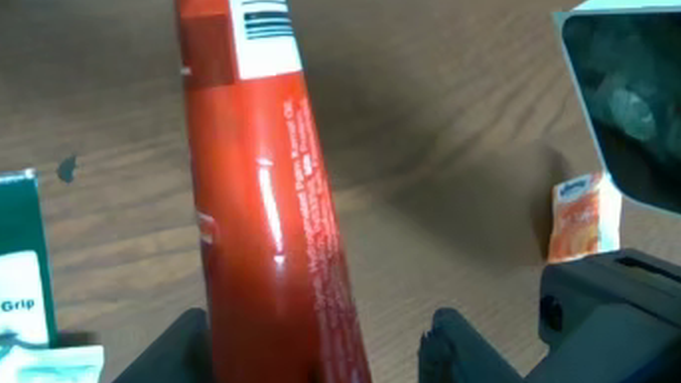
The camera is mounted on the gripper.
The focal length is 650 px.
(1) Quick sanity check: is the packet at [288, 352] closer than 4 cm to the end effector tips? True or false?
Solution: true
